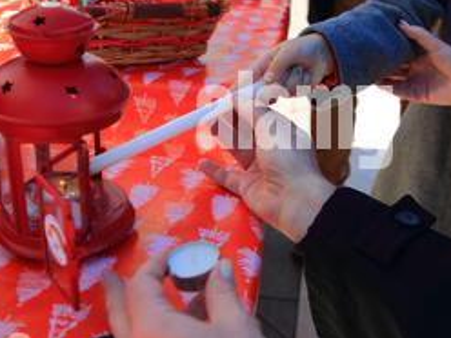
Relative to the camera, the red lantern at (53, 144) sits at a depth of 921 millimetres.
